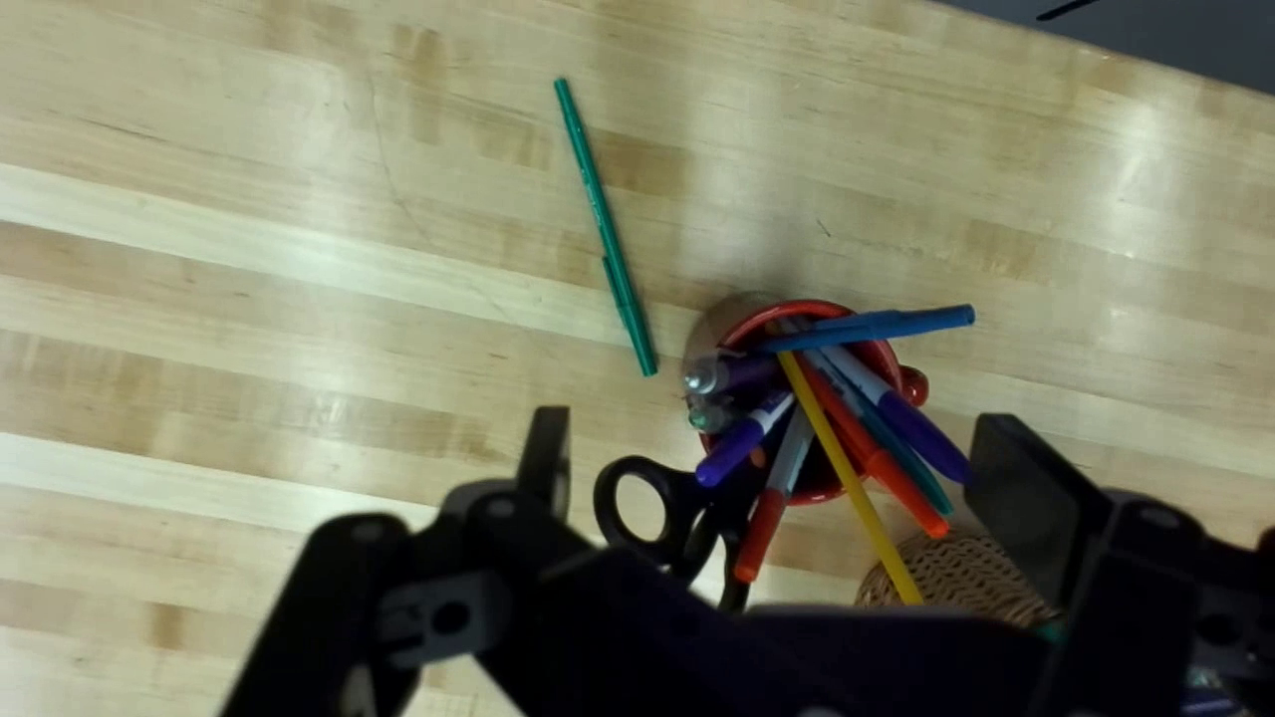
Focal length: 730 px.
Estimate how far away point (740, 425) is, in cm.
29.5
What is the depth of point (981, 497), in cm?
15.5
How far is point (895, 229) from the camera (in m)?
0.388
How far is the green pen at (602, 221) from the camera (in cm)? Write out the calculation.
Real span ~ 15.4 cm
Endpoints: (556, 80), (652, 375)
Span in pixels = sqrt((652 - 556)**2 + (375 - 80)**2) = 310 px
Depth = focal length * real span / span in pixels = 730 * 15.4 / 310 = 36.3 cm
